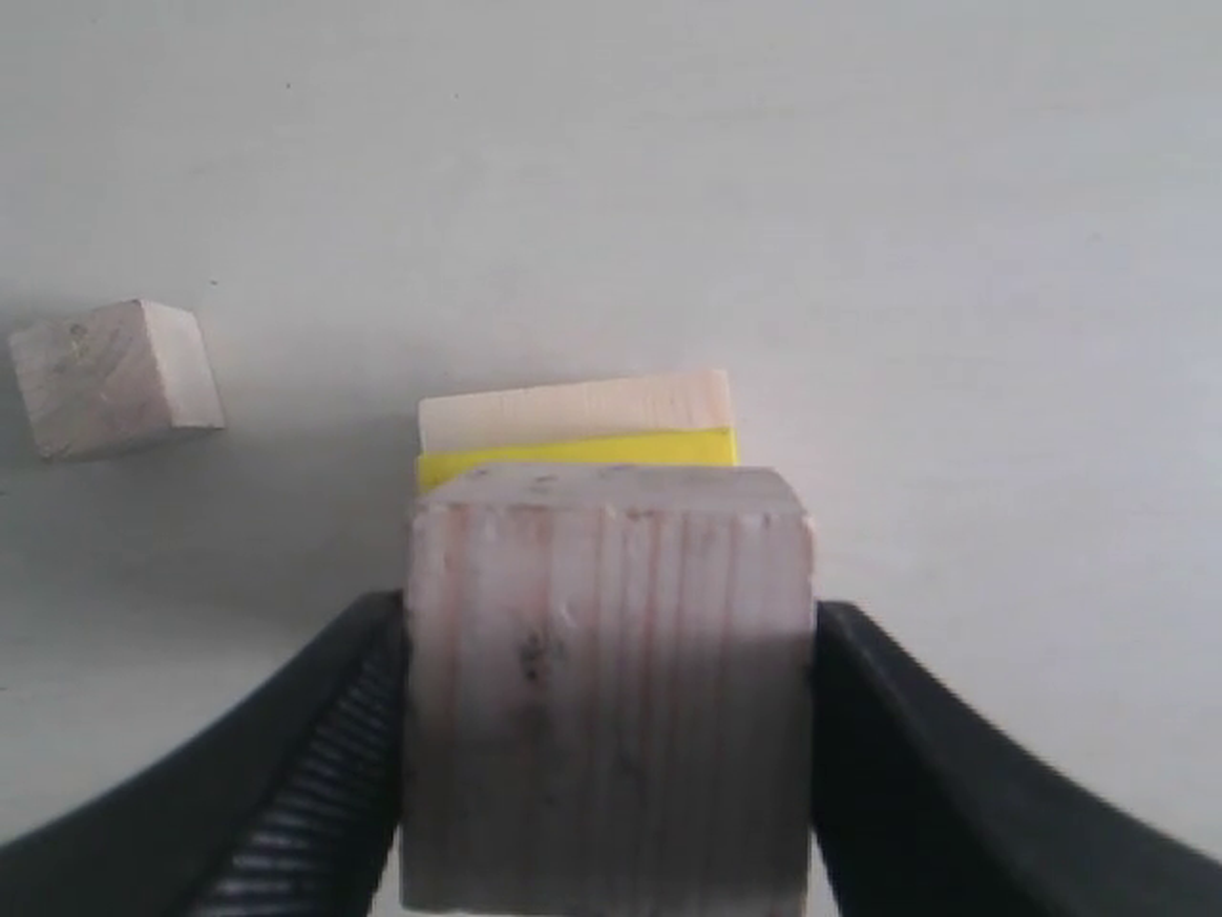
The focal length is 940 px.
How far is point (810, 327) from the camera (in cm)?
31.5
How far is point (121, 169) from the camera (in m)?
0.304
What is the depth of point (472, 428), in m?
0.230
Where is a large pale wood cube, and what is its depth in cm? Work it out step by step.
Location: (613, 616)
Endpoints: (409, 688), (809, 694)
Apparent size = sqrt((809 - 409)^2 + (694 - 688)^2) = 400 px
Physical size ≈ 4.4 cm
Distance from the camera = focal length * physical size / apparent size = 940 * 4.4 / 400 = 10.3 cm
